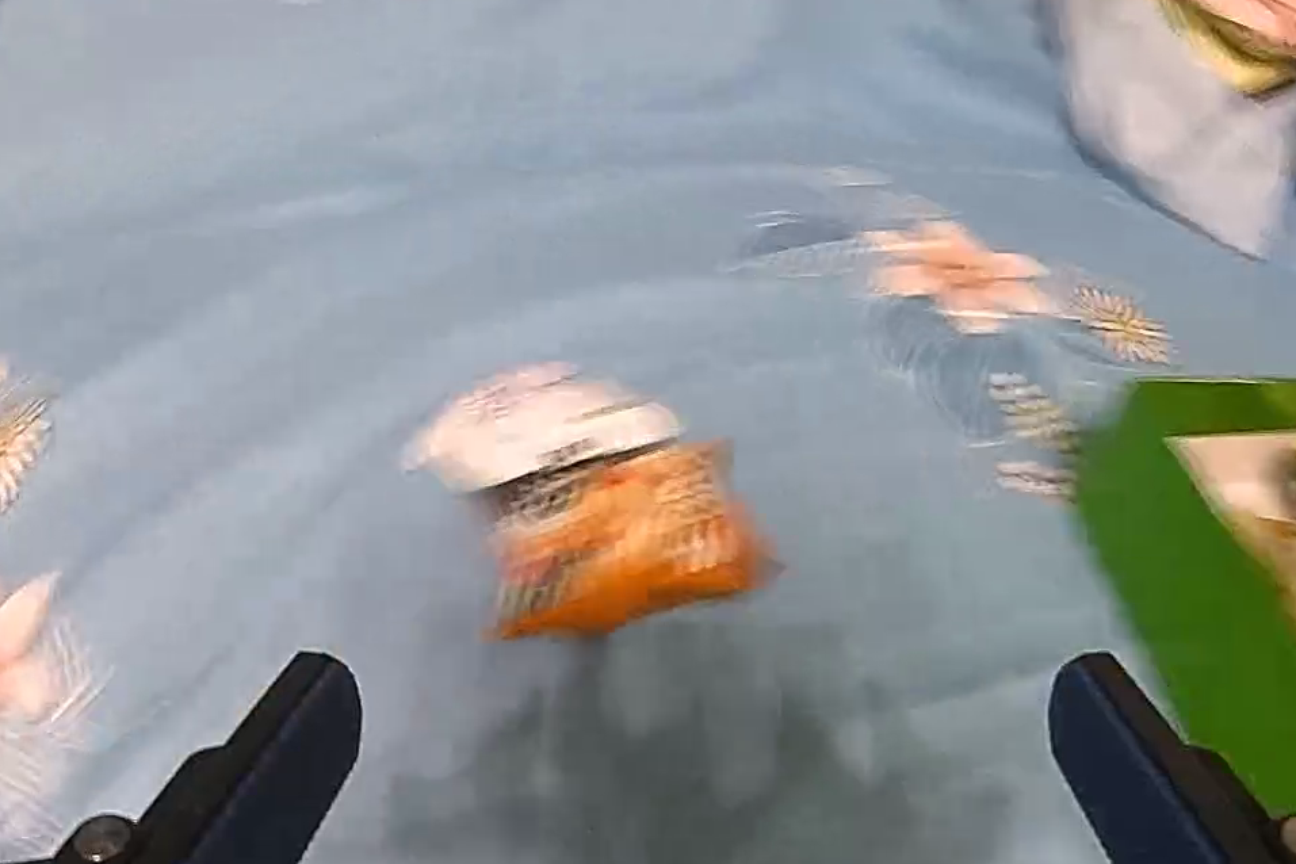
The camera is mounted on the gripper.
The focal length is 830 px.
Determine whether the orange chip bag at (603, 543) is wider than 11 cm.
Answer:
no
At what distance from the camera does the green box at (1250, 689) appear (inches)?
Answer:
8.7 in
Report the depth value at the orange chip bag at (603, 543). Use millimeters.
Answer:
253 mm
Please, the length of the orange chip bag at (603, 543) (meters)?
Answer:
0.079 m
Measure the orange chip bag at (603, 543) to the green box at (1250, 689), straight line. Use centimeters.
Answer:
21.8 cm
